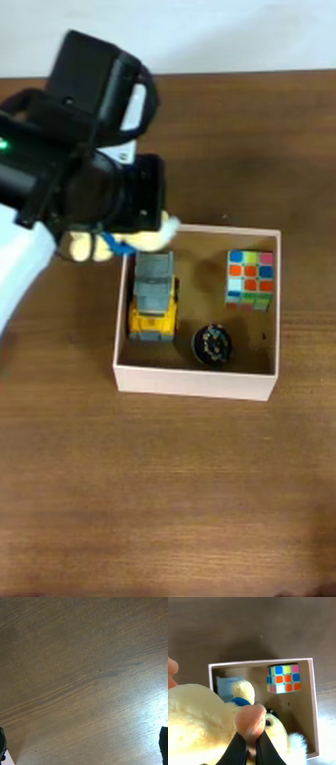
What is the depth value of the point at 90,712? Around 308mm.
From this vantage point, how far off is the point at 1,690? Around 294mm.
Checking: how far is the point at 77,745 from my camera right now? Around 318mm.
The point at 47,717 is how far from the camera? Around 306mm.
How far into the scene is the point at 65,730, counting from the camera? Around 312mm.
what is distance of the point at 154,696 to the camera Around 309mm.
